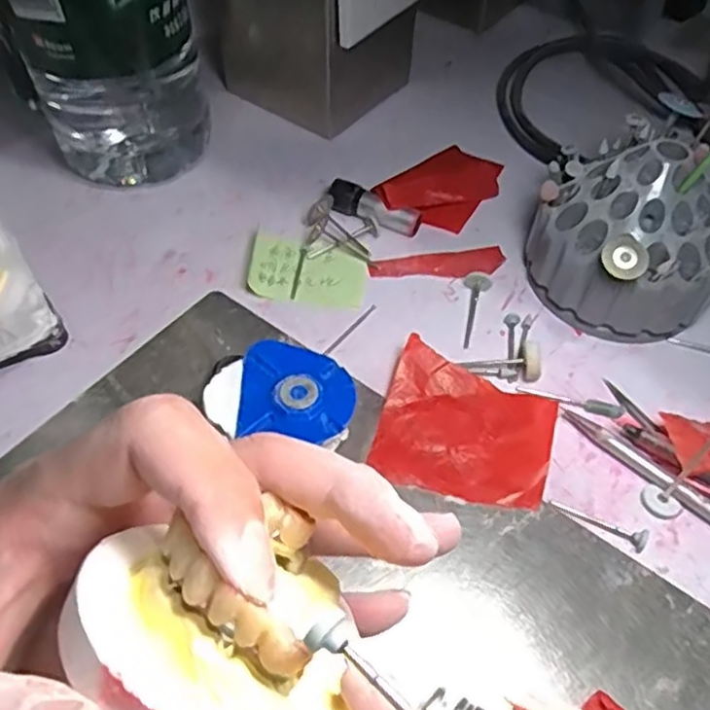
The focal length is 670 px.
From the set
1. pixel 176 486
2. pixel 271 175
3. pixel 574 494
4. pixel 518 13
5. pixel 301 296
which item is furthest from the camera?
pixel 518 13

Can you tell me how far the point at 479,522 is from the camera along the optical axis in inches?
11.79

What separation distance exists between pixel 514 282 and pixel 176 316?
193mm

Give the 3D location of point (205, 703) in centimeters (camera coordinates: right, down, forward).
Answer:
(-2.7, 6.3, 12.0)

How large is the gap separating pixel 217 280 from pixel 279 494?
23.9 centimetres

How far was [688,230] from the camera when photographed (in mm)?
328

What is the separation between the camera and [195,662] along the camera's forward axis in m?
0.12

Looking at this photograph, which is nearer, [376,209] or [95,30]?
[95,30]

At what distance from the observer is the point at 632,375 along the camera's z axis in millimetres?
353

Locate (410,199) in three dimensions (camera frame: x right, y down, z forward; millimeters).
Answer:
(34, -94, 407)

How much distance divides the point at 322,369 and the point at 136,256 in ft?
0.50

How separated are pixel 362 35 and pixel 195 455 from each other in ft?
1.20

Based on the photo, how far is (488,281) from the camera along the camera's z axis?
0.38 m

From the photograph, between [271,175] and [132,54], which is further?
[271,175]

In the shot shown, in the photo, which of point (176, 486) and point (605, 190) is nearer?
point (176, 486)

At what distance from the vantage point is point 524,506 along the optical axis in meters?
0.30

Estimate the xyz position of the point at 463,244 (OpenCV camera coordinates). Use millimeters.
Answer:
(67, -68, 411)

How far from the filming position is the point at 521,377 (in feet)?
1.14

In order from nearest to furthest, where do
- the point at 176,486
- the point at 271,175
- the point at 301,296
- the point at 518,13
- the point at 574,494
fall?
the point at 176,486, the point at 574,494, the point at 301,296, the point at 271,175, the point at 518,13

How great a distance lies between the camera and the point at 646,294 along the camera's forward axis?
1.100ft

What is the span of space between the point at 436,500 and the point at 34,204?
313 millimetres

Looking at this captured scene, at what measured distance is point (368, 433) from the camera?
32.5cm

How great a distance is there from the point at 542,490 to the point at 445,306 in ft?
0.39
